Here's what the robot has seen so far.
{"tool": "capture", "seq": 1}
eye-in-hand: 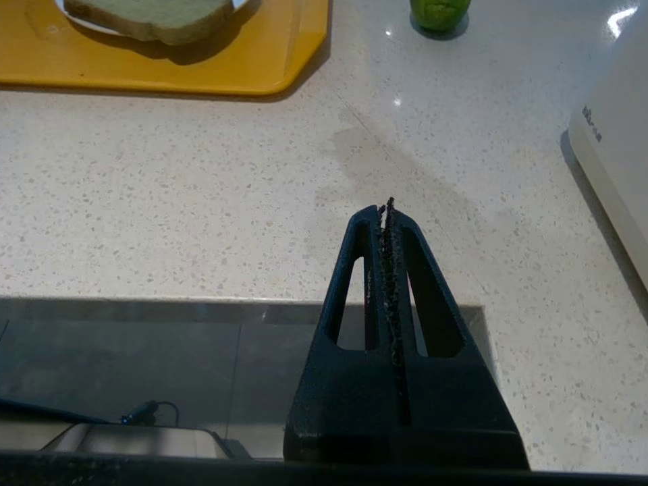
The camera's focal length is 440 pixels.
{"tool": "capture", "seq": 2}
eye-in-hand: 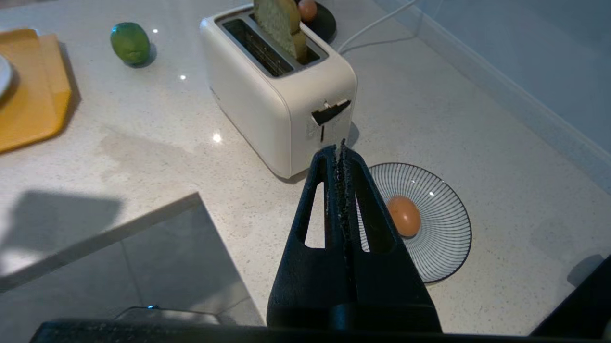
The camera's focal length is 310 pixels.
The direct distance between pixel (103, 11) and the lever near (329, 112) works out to 24.7 inches.
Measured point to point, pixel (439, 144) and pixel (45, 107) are 26.8 inches apart.
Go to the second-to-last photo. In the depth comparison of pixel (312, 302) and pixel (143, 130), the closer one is pixel (312, 302).
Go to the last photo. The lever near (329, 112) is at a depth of 14.5 inches.
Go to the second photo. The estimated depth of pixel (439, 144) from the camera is 21.8 inches.
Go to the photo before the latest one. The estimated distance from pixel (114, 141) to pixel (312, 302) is 8.5 inches.
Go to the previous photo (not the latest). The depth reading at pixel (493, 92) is 16.0 inches.
